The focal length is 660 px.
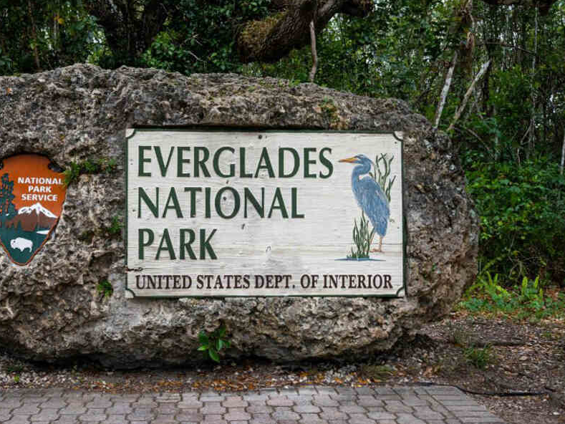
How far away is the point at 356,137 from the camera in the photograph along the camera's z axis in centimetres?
491

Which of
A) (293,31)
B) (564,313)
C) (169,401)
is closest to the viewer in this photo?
(169,401)

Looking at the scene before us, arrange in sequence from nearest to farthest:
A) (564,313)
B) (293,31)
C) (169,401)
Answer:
(169,401) → (564,313) → (293,31)

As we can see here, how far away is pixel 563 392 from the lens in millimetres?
4857

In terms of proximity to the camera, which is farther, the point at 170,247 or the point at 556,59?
the point at 556,59

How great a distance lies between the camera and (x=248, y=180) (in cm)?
473

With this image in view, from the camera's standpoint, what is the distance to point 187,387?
456cm

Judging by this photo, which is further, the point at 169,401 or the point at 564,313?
the point at 564,313

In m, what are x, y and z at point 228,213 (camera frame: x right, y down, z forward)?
(-0.39, 0.01, 4.70)

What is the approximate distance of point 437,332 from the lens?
20.1ft

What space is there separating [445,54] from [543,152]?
1920mm

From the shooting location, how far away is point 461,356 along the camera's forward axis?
529cm

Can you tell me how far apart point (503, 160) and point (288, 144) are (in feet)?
17.6

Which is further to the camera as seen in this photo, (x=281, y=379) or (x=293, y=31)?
(x=293, y=31)

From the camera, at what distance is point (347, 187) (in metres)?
4.88

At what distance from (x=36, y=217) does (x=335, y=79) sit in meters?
5.99

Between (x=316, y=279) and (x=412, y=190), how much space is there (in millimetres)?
972

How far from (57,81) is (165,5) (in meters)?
5.08

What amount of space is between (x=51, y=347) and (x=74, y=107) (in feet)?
5.54

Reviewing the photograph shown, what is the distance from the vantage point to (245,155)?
15.5ft

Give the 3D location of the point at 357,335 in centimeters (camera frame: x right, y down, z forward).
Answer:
(53, 88, 478)

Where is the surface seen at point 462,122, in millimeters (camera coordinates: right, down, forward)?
(2442, -1225, 9303)

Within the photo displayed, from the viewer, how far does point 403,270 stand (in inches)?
192
